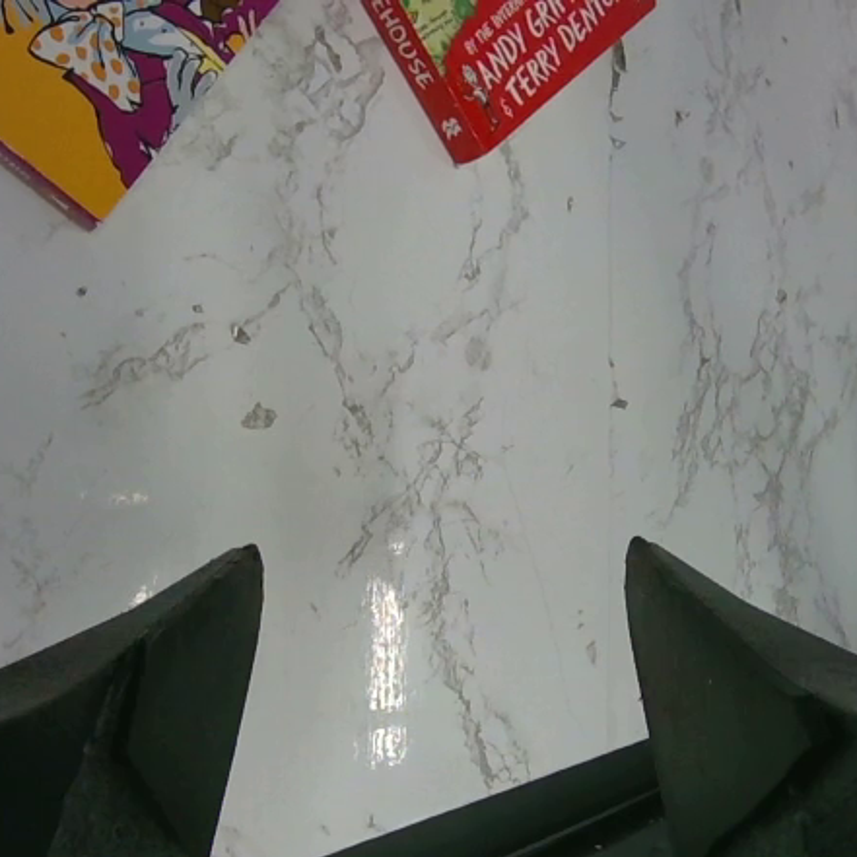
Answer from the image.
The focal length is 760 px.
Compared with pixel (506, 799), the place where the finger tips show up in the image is higher.
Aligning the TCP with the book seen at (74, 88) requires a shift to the left.
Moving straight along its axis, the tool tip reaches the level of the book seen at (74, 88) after 0.104m.
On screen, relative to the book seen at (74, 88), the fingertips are lower.
